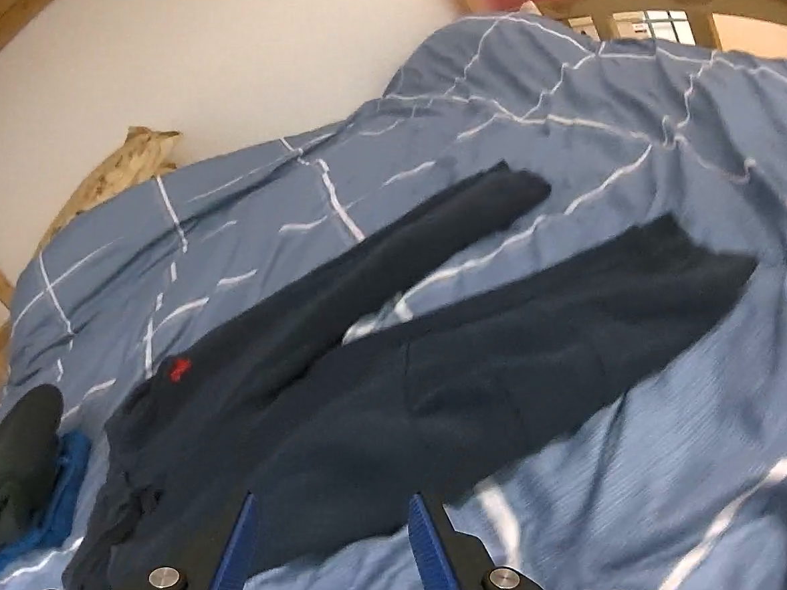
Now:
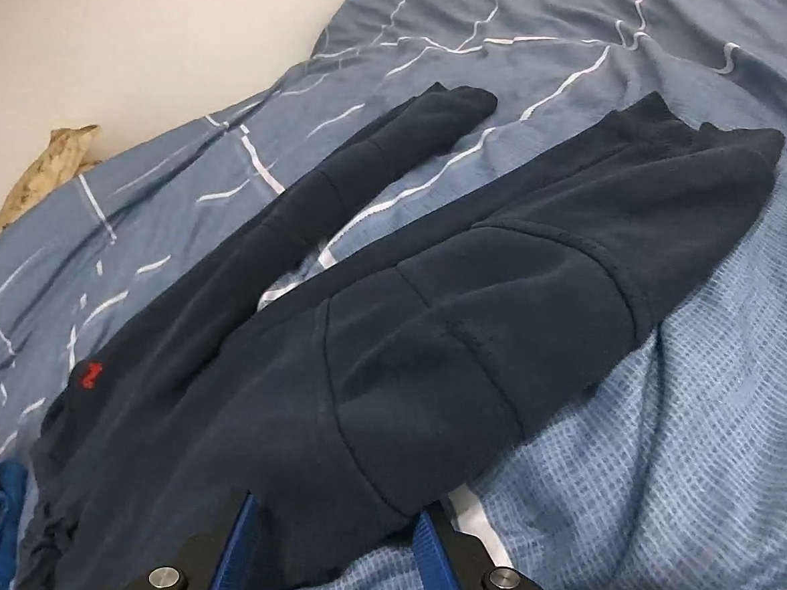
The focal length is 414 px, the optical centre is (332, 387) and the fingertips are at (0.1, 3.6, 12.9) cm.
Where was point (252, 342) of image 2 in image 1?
[339, 369]
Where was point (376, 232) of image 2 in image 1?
[443, 296]
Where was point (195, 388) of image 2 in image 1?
[285, 397]
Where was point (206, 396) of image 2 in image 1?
[296, 404]
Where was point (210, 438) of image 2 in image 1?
[299, 437]
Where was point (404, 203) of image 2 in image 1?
[467, 274]
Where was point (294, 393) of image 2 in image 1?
[377, 412]
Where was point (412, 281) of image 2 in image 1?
[470, 342]
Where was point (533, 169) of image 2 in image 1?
[568, 267]
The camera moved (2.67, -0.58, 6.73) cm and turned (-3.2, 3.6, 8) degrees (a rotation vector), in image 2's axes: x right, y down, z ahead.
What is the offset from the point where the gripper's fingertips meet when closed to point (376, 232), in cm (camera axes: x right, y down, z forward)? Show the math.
In image 1: (443, 296)
Lens distortion: too large to triangulate
Depth by eye ≈ 22.4 cm
Right of the camera ≈ 2.5 cm
Down from the camera ≈ -8.9 cm
Offset = (right, down, depth) − fingertips = (2.5, -8.9, 22.4) − (0.1, 3.6, 12.9) = (2.4, -12.5, 9.5) cm
Between the fingers? no
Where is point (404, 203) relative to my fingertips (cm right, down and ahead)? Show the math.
In image 1: (467, 274)
Lens distortion: too large to triangulate
Depth by eye ≈ 22.7 cm
Right of the camera ≈ 4.3 cm
Down from the camera ≈ -11.0 cm
Offset = (right, down, depth) − fingertips = (4.3, -11.0, 22.7) − (0.1, 3.6, 12.9) = (4.2, -14.6, 9.8) cm
Between the fingers? no
